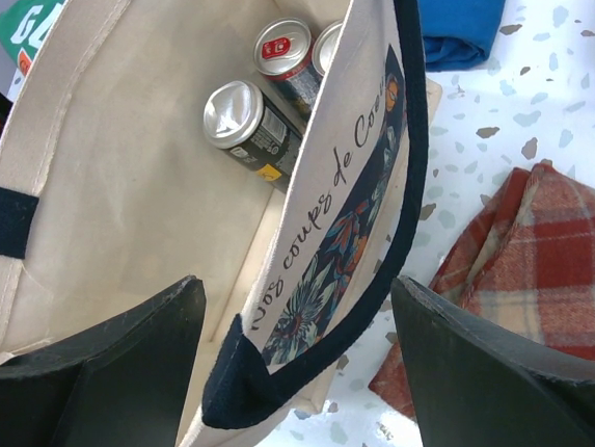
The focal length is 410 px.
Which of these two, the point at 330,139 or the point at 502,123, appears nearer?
the point at 330,139

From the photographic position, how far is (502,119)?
0.38m

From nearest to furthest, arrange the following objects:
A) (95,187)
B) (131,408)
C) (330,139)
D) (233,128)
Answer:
(131,408), (330,139), (95,187), (233,128)

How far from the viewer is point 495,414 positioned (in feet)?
0.23

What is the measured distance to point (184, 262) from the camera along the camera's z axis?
0.37 metres

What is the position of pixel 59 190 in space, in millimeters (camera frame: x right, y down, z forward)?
(-151, -21, 258)

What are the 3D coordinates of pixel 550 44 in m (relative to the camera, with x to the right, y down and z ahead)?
(0.236, -0.167, 0.379)

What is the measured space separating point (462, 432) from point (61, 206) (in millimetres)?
261

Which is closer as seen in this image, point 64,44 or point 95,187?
point 64,44

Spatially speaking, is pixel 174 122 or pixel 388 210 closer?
pixel 174 122

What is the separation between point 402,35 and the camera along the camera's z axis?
20.1 cm

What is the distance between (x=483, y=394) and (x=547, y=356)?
1.4 cm

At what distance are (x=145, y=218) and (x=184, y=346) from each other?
0.22m

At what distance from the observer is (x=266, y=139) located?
0.32 metres

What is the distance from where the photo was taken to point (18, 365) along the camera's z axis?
0.07m

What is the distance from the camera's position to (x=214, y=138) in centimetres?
31.2

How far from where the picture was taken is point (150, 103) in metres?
0.31

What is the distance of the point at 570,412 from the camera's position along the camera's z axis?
5.0 cm

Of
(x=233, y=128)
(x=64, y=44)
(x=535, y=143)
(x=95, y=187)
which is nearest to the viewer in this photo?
(x=64, y=44)

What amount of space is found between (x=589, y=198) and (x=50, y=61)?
380 millimetres

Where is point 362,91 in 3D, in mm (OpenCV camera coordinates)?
(29, -59, 184)

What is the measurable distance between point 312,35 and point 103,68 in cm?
15.5

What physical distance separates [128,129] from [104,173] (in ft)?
0.12
